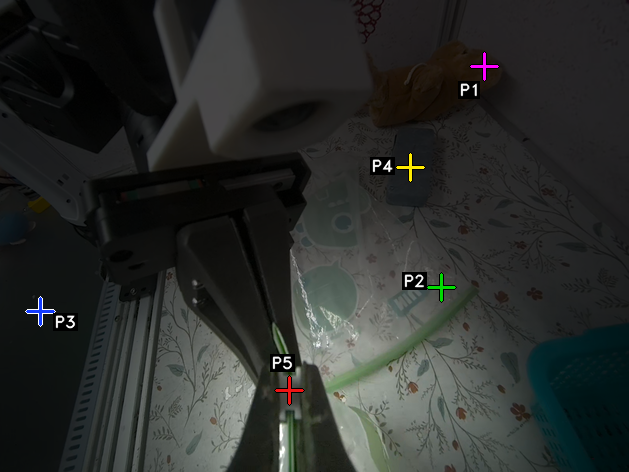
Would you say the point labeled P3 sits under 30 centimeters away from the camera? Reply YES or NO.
NO
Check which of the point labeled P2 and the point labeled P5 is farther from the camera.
the point labeled P2
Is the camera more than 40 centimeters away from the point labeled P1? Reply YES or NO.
YES
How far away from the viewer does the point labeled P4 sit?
49.2 centimeters
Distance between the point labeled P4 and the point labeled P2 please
20.4 centimeters
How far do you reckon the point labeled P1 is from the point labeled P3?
97.9 centimeters
